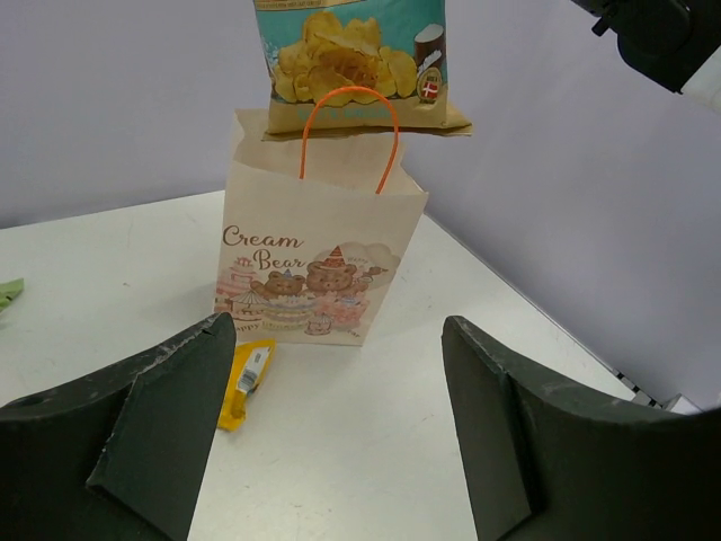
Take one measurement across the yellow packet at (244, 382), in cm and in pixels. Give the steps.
Real size ≈ 11.3 cm
Edge pixels: (228, 431), (258, 342)
Size in the image = √((258 - 228)² + (431 - 342)²) = 94 px
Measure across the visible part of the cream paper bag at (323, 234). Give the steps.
Real size ≈ 19.6 cm
Edge pixels: (223, 222), (407, 245)
Size in the image = √((407 - 223)² + (245 - 222)²) = 185 px
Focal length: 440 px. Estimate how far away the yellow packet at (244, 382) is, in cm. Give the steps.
Distance from the camera = focal length × real size / size in the image = 440 × 11.3 / 94 = 52.9 cm
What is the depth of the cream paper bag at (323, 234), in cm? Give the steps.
Distance from the camera = focal length × real size / size in the image = 440 × 19.6 / 185 = 46.6 cm
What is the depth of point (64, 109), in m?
0.586
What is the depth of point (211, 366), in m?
0.129
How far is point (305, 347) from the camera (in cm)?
60.9
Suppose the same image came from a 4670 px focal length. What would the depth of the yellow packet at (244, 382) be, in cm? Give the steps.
Distance from the camera = focal length × real size / size in the image = 4670 × 11.3 / 94 = 561.4 cm
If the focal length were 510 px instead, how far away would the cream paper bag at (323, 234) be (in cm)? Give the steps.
Distance from the camera = focal length × real size / size in the image = 510 × 19.6 / 185 = 54.0 cm
